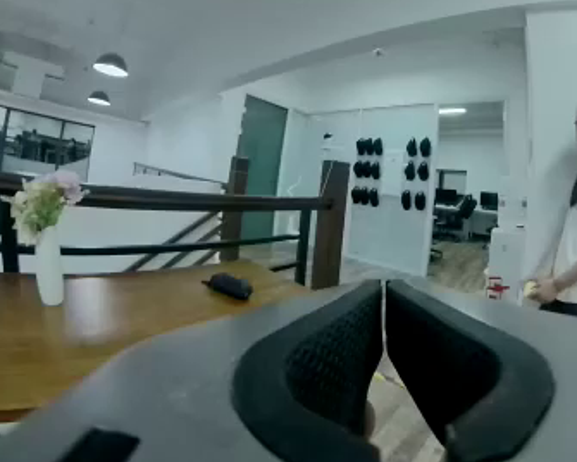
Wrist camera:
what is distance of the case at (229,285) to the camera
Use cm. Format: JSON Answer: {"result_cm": 93.4}
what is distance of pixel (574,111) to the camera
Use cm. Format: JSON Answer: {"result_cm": 58.3}
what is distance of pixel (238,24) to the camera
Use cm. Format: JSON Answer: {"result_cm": 258.8}
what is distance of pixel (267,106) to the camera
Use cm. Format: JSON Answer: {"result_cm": 403.6}
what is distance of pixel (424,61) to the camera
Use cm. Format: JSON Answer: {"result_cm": 269.6}
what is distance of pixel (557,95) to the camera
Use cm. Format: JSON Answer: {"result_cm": 62.5}
